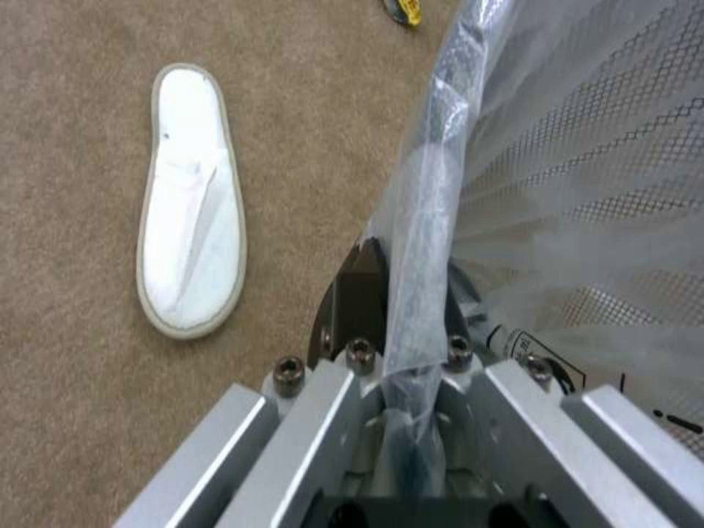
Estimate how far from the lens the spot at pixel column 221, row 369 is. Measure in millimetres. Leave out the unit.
366
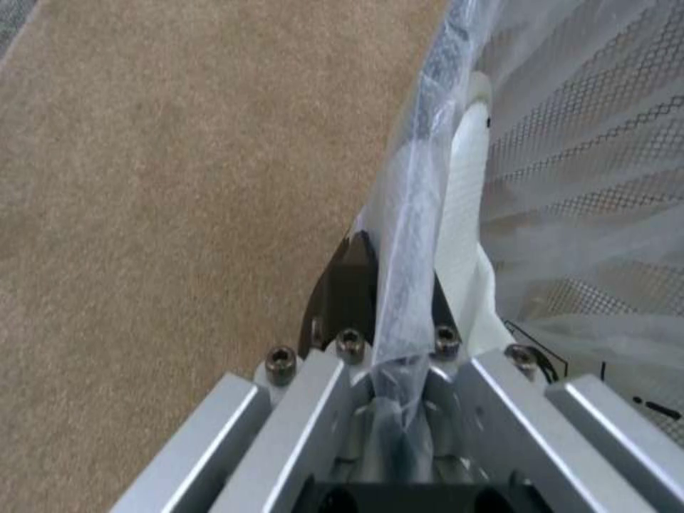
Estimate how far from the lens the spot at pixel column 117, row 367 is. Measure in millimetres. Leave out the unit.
324
